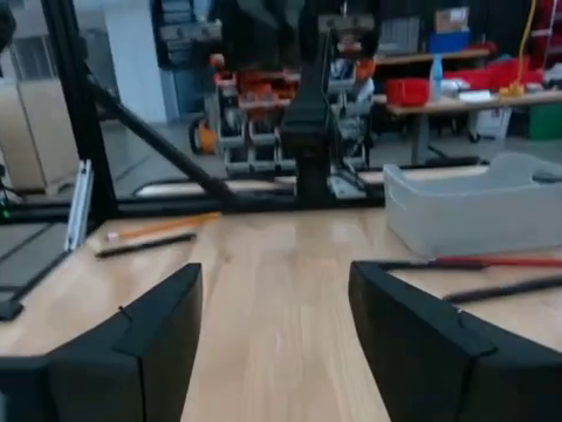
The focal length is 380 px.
Q1. In the image, to move the black pen at (553, 281) to the white bin at (495, 211), is the direction down or up?
A1. up

Q2. If I nudge the gripper to the left, will it move toward the black pen at (553, 281)? Return a boolean.
A2. False

Q3. Is the white bin at (495, 211) to the right or left of the gripper in the image?
A3. right

